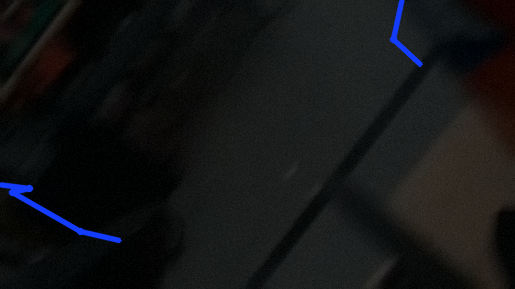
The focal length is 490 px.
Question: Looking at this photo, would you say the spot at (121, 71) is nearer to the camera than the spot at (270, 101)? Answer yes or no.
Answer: no

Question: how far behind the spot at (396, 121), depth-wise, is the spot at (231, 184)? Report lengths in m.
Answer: 0.47

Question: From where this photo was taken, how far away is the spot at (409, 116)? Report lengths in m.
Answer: 1.57

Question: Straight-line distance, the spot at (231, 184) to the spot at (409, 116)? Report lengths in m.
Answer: 0.83

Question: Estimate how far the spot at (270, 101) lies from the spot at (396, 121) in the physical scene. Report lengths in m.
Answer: 0.73

